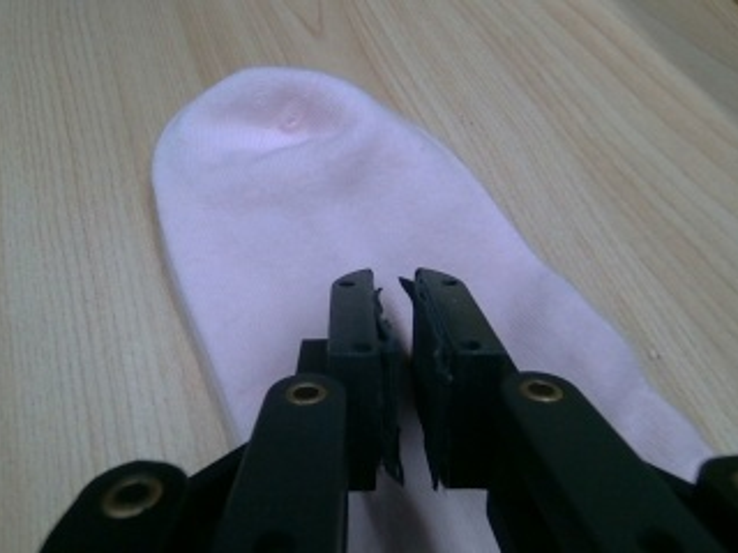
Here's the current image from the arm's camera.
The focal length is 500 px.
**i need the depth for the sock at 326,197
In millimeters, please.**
127

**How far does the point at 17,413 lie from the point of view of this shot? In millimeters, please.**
105

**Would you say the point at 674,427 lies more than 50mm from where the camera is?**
Yes.

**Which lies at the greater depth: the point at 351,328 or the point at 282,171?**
point at 282,171

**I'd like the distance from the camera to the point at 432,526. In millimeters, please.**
92

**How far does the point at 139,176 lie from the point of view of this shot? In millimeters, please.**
137

